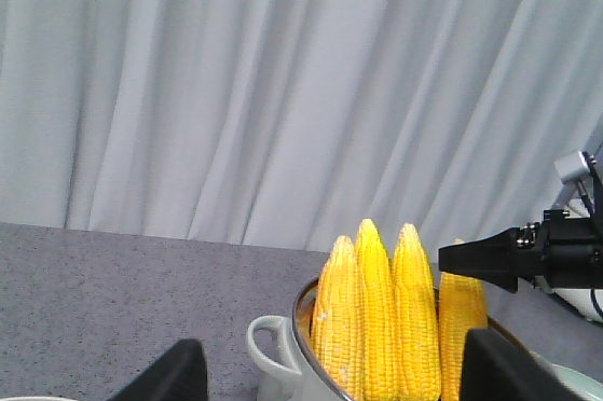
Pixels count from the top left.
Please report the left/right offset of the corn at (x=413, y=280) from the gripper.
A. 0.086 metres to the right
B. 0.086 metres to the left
A
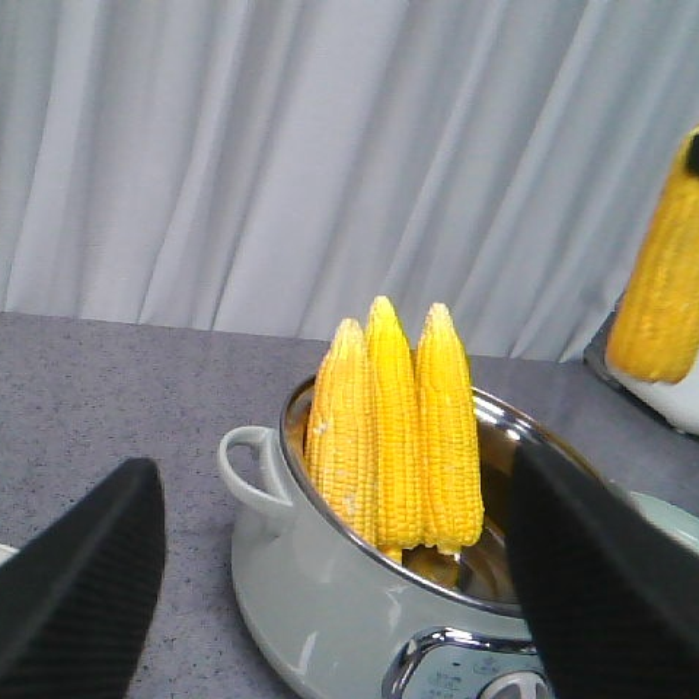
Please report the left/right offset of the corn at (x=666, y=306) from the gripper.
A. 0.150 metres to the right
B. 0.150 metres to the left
A
